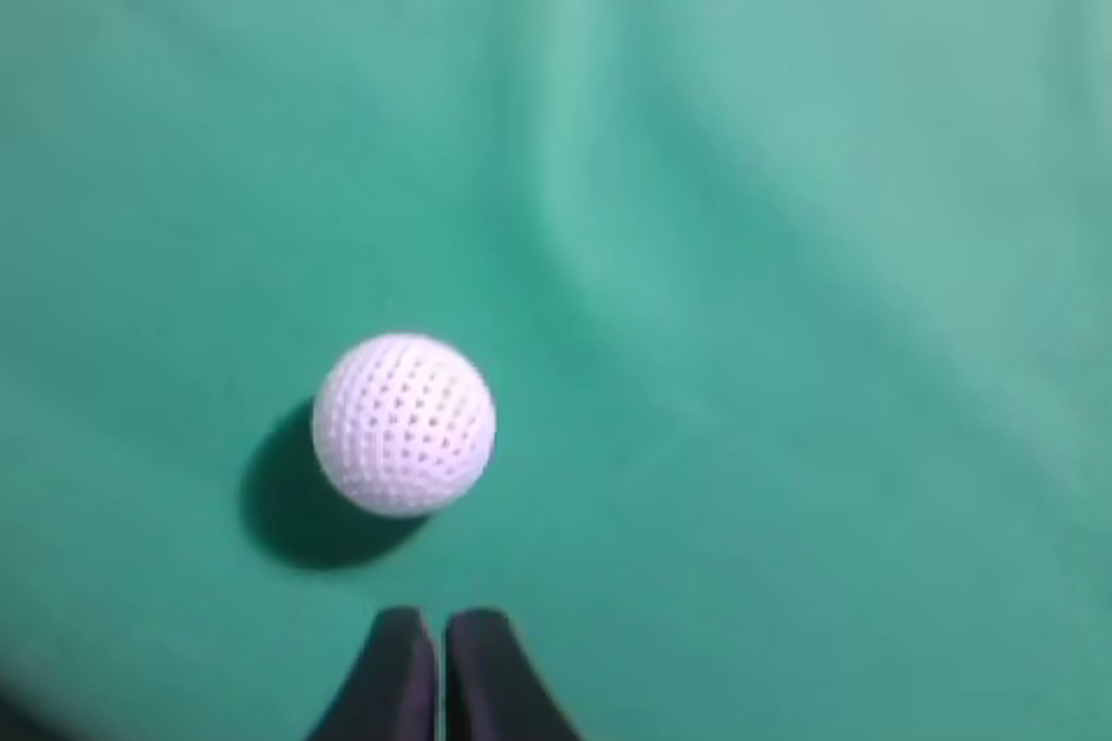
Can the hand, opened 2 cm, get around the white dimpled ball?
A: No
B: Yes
A
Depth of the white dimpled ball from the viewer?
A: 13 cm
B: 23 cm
B
